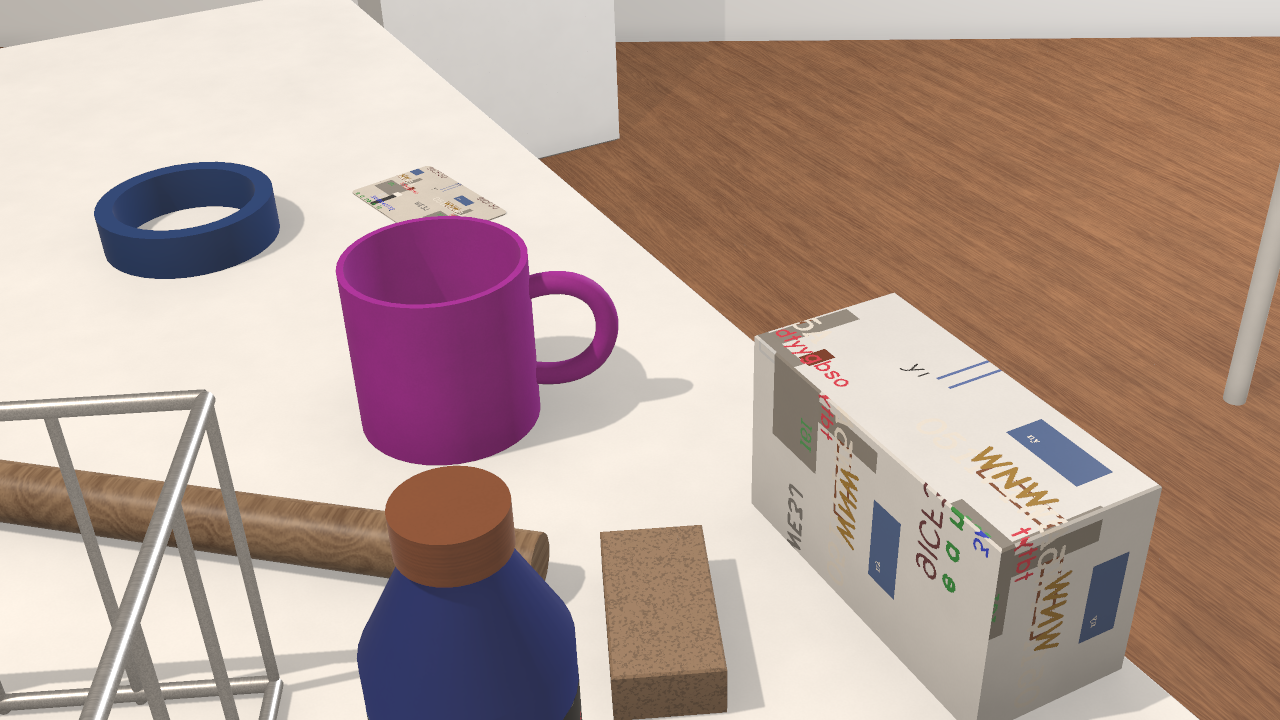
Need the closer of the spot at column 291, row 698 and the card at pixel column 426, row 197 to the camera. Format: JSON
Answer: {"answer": "spot at column 291, row 698"}
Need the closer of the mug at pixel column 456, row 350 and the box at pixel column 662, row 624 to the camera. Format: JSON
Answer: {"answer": "box"}
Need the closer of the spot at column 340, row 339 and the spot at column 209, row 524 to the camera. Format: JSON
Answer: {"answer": "spot at column 209, row 524"}
